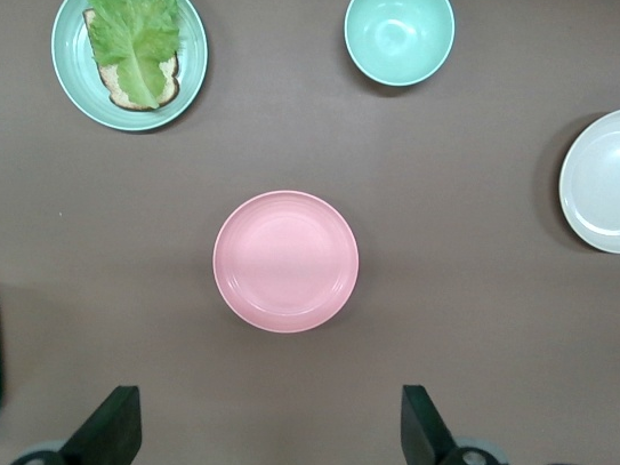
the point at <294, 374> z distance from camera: 65.2 centimeters
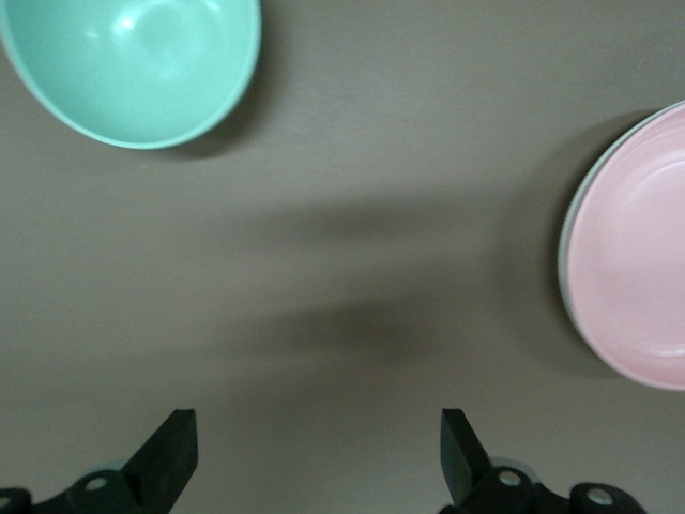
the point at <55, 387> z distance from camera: 32.7 centimeters
